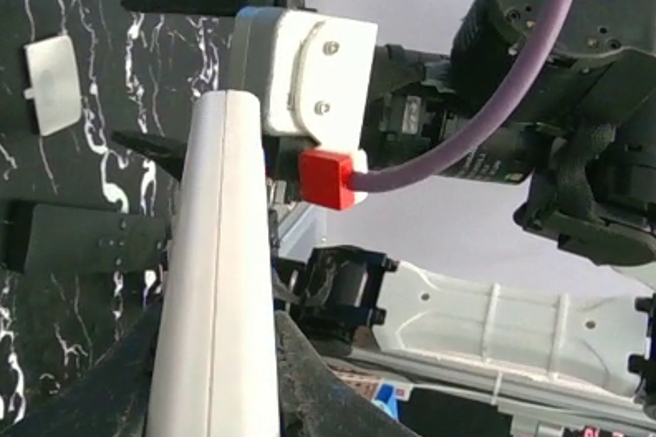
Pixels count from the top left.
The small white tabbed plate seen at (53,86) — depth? 38.9 cm
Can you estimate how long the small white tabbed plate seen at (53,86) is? 5.0 cm
